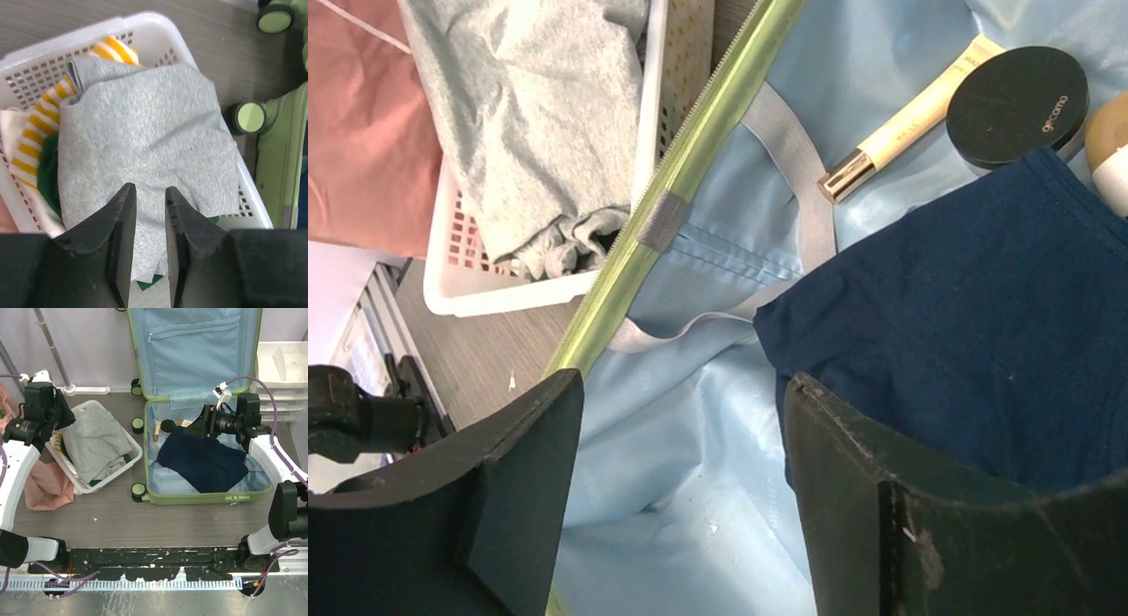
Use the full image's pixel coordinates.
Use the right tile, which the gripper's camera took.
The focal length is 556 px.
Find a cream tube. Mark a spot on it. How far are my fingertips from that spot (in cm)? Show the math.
Where the fingertips would meet: pixel (680, 381), depth ≈ 14.9 cm
Cream tube: pixel (905, 122), depth ≈ 30.5 cm
Forward = object depth - fingertip depth = 30.5 - 14.9 = 15.6 cm
Right of the fingertips ≈ 12.1 cm
Down from the fingertips ≈ -12.4 cm
Distance = sqrt(forward^2 + right^2 + down^2) = sqrt(15.6^2 + 12.1^2 + (-12.4)^2) = 23.3 cm
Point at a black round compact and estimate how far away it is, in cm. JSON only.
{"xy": [1015, 105], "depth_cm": 27.3}
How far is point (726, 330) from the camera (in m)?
0.348
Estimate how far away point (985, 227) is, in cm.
25.0
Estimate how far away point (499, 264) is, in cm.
51.4
